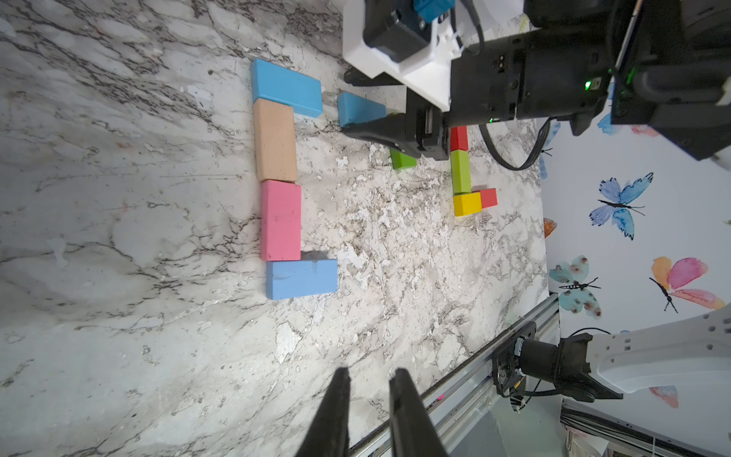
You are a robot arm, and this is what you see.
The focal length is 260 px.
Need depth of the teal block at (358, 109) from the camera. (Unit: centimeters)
26.6 cm
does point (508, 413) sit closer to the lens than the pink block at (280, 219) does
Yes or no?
No
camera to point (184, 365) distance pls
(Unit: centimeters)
17.6 cm
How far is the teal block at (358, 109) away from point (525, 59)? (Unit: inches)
5.9 in
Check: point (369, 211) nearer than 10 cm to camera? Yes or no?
No
